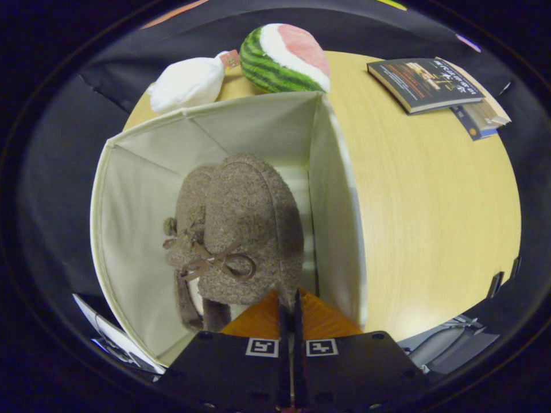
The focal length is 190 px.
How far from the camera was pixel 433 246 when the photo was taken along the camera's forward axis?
215mm

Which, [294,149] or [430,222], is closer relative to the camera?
[294,149]

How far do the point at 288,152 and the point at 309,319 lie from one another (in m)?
0.176

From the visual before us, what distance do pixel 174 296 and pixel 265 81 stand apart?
1.162 ft

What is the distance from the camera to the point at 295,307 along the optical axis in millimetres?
104

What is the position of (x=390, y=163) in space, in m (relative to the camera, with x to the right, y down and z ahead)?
(0.180, -0.080, 0.247)

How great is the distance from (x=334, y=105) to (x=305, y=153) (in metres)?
0.179

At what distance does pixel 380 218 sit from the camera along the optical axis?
235 millimetres

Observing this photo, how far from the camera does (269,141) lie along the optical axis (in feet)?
0.539

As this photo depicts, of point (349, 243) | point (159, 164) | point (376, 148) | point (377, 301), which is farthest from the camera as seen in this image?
point (376, 148)

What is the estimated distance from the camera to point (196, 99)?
0.237 m

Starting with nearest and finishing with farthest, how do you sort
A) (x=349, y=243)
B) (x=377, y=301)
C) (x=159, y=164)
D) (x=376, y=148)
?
(x=349, y=243), (x=159, y=164), (x=377, y=301), (x=376, y=148)

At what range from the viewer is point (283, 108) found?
0.109 metres

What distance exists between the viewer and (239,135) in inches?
5.88

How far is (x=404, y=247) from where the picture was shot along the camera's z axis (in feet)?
0.733

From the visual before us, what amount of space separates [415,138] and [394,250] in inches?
9.48

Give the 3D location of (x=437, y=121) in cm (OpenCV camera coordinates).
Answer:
(35.1, -22.6, 24.5)

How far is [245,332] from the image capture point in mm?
73

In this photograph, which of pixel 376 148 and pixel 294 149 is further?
pixel 376 148

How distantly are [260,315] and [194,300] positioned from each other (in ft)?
0.499

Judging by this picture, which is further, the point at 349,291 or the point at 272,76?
the point at 272,76

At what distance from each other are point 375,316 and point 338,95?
455 millimetres

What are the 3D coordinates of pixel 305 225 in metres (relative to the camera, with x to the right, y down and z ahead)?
(0.038, 0.028, 0.236)
